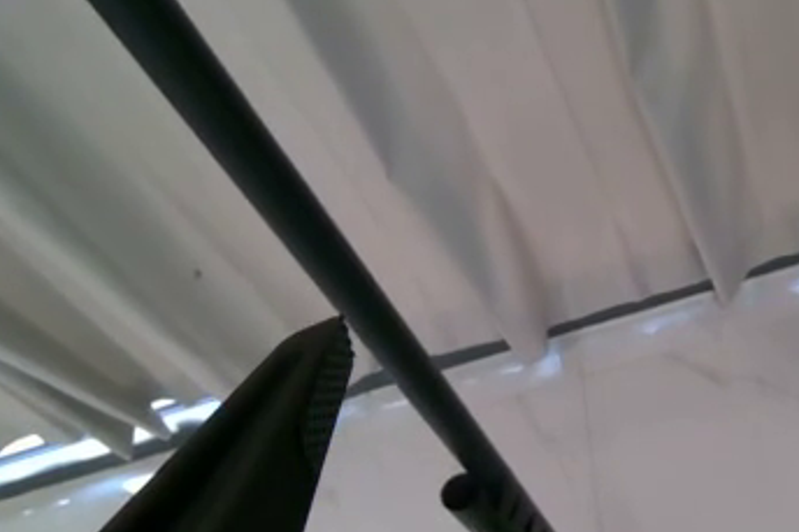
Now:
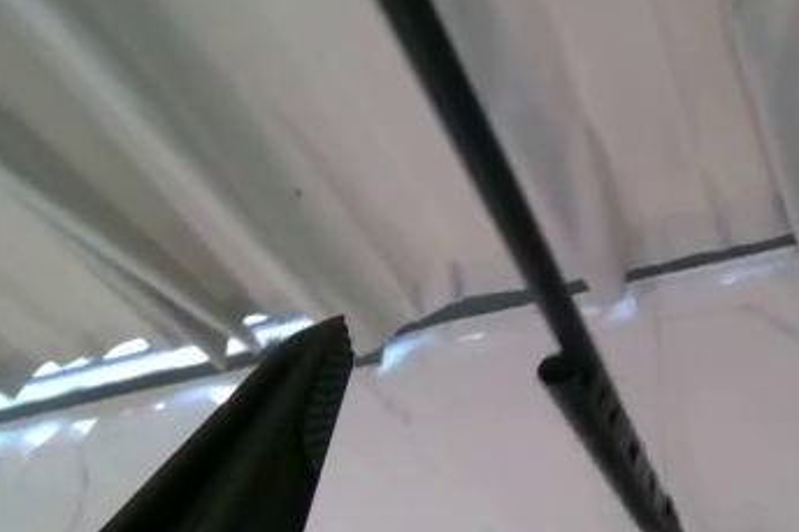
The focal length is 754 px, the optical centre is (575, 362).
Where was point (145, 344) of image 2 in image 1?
[40, 440]
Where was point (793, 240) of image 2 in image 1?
[710, 286]
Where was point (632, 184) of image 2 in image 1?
[546, 241]
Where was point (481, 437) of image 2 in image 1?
[411, 512]
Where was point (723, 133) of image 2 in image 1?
[632, 185]
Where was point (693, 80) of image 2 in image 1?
[597, 136]
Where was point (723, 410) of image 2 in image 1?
[656, 463]
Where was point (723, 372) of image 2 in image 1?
[653, 424]
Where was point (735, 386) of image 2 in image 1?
[665, 438]
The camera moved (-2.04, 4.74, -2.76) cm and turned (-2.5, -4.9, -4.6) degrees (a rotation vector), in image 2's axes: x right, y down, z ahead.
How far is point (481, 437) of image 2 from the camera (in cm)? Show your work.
Match in image 1: (411, 512)
Lens distortion: small
Corrected for the turn = (411, 512) rotated by (2.5, 4.9, 4.6) degrees = (468, 465)
Parallax in y = 465 - 437 = 28 px
Pixels from centre = 465 - 362 = 103 px
Depth = (focal length · move down - pixels from centre · move ahead) / parallax = (754 · 4.74 - 103 · (-2.76)) / 28 = (3573.96 - (-284.28)) / 28 = 3858.24 / 28 = 137.8 cm
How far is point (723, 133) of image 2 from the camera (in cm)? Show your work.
Match in image 1: (632, 185)
Lens distortion: small
Corrected for the turn = (632, 185) rotated by (2.5, 4.9, 4.6) degrees = (714, 156)
Parallax in y = 156 - 133 = 23 px
Pixels from centre = 156 - 362 = -206 px
Depth = (focal length · move down - pixels from centre · move ahead) / parallax = (754 · 4.74 - (-206) · (-2.76)) / 23 = (3573.96 - 568.56) / 23 = 3005.4 / 23 = 130.7 cm
